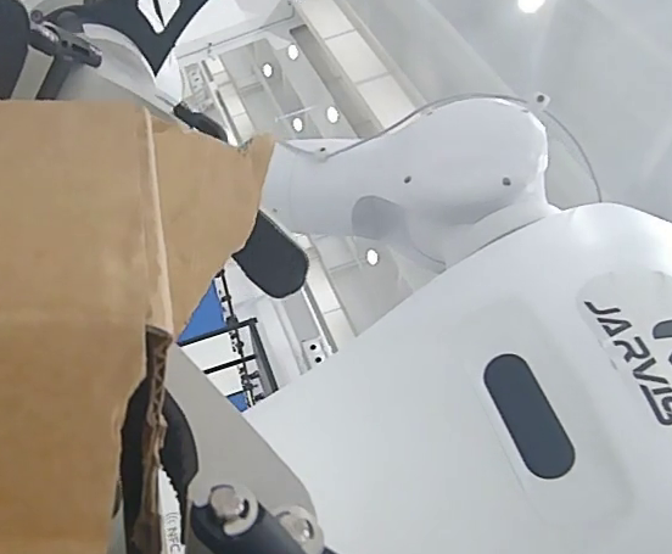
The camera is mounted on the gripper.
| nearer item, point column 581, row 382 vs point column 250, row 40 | Point column 581, row 382. |
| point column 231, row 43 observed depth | 6.11 metres. |
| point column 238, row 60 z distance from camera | 6.20 metres. |
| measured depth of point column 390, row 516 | 0.34 metres. |
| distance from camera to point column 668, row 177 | 4.87 metres. |
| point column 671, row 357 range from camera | 0.32 metres. |
